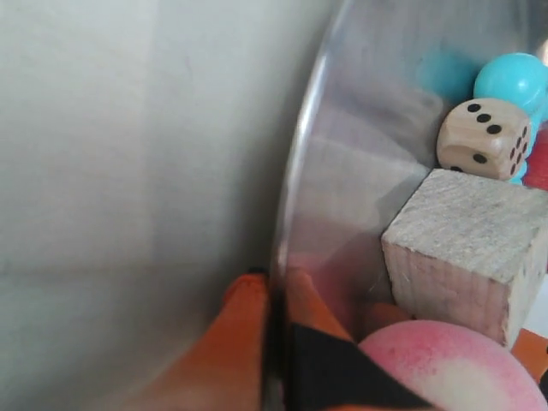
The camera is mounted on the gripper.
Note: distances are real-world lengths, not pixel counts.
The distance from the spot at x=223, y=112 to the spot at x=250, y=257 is 4.7 centimetres.
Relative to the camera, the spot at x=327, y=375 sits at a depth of 6.8 centimetres.
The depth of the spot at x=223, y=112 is 12.8 centimetres.
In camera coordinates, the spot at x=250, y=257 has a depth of 13.6 centimetres.
